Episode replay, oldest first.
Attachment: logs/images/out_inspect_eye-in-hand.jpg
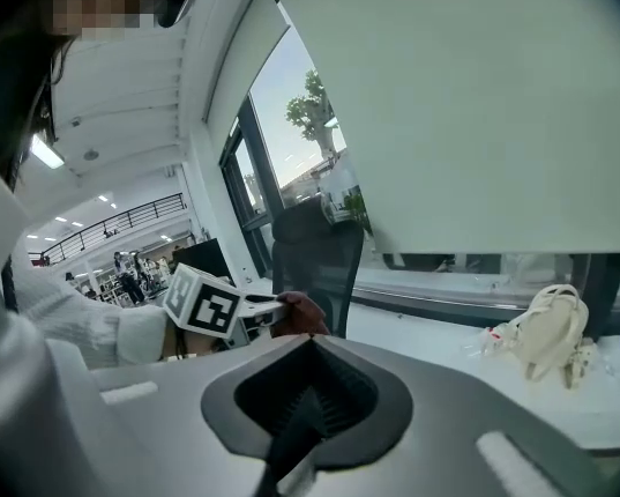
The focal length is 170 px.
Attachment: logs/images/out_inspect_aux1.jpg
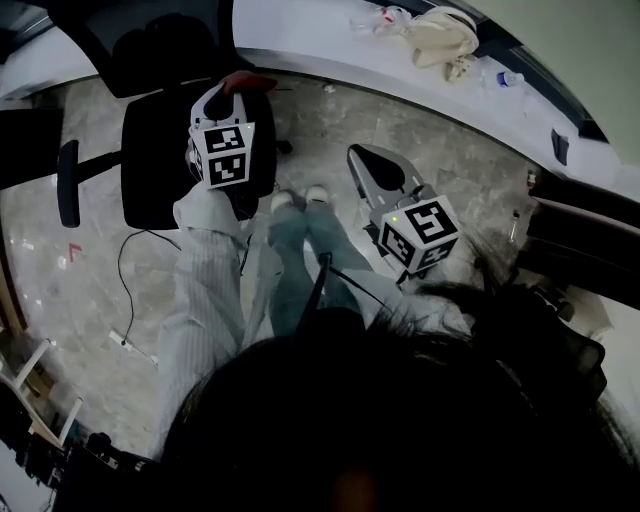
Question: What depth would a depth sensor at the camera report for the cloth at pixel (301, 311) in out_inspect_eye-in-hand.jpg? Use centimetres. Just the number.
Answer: 30.4

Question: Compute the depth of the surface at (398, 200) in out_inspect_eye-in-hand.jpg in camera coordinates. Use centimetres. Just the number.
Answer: 51.6

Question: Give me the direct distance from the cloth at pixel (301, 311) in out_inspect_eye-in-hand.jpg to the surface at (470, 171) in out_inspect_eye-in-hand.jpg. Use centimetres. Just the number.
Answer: 52.1

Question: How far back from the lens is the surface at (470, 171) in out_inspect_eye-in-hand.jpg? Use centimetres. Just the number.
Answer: 32.2

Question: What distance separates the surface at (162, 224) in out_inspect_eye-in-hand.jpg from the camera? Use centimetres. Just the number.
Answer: 542.9

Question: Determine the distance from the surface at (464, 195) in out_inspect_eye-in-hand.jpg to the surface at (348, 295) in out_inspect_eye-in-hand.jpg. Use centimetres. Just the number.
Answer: 46.2

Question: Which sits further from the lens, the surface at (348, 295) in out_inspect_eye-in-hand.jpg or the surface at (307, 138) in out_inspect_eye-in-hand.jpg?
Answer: surface at (307, 138) in out_inspect_eye-in-hand.jpg

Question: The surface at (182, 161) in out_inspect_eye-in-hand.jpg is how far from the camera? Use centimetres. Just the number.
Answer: 252.1

